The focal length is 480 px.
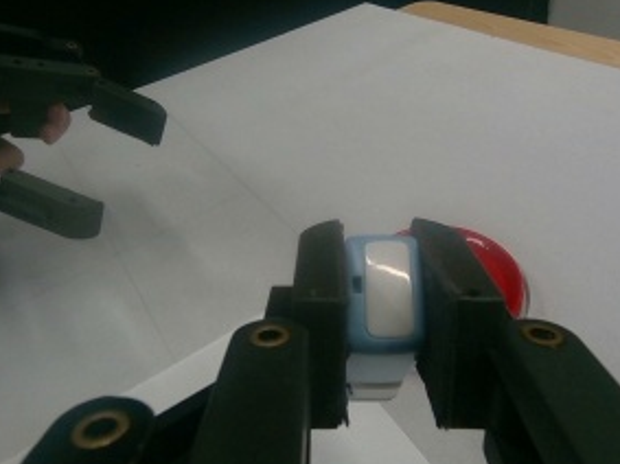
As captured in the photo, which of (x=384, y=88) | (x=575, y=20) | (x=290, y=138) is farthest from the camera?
(x=575, y=20)

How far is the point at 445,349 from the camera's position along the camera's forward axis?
76 millimetres

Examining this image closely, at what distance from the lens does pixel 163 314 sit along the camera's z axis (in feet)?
0.82

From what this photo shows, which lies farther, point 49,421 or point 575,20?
point 575,20

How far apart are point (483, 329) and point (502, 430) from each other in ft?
0.05

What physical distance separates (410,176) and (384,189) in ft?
0.07

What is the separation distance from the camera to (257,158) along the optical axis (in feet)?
1.15

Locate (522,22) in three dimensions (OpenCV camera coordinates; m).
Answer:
(0.232, -0.229, 0.506)

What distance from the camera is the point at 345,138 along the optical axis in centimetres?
35.1

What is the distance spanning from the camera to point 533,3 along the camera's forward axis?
134.9cm

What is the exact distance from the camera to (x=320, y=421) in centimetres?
7.9

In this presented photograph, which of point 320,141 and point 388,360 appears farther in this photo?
point 320,141

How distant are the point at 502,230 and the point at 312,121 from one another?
0.19m

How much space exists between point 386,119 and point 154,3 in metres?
0.42

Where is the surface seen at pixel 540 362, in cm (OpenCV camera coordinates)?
(3.2, 1.8, 6.3)

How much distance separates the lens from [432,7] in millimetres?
579

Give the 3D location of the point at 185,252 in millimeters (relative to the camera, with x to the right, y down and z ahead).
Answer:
(-73, 12, 285)

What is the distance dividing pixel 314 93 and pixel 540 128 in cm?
19.0

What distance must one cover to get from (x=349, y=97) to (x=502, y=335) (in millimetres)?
353

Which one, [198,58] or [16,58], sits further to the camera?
[198,58]

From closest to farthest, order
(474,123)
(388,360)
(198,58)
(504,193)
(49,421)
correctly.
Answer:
(388,360) → (49,421) → (504,193) → (474,123) → (198,58)

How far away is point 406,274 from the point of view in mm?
90

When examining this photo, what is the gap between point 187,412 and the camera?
0.07 m
